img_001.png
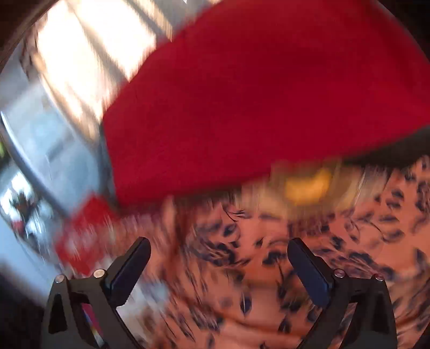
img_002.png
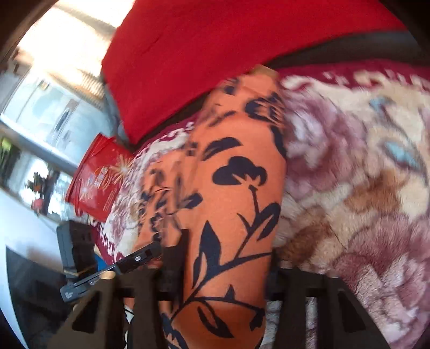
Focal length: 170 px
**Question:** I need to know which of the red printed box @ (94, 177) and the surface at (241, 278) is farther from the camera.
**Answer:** The red printed box @ (94, 177).

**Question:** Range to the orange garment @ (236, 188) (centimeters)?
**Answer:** 8.7 cm.

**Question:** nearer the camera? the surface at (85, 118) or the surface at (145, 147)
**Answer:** The surface at (145, 147).

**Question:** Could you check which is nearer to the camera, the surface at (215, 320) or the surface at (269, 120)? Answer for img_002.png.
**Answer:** The surface at (215, 320).

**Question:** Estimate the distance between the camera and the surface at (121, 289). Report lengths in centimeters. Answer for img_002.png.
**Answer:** 6.1 cm.

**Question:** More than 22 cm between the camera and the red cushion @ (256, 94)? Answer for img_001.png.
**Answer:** Yes.

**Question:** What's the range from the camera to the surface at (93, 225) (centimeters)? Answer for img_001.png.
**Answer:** 48.0 cm.

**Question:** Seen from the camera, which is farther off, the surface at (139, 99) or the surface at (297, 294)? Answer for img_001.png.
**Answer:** The surface at (139, 99).

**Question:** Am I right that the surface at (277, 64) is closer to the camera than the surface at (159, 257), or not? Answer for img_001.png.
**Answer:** Yes.

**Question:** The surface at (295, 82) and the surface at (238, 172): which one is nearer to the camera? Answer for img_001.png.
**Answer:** The surface at (295, 82).

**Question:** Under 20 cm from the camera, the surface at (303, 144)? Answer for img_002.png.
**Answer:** Yes.

